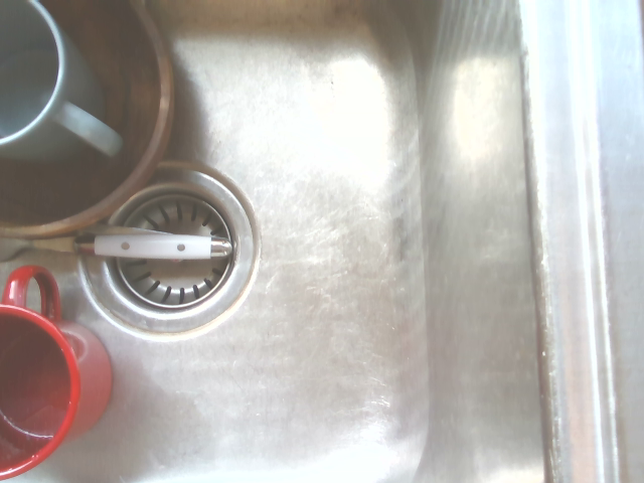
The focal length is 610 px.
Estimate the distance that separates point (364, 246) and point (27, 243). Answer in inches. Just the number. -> 8.6
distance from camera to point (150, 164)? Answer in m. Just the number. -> 0.355
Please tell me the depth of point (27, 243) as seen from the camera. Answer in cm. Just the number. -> 39.7
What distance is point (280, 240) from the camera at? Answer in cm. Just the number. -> 40.4
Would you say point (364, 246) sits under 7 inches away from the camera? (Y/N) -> N
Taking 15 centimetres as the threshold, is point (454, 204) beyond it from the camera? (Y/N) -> Y
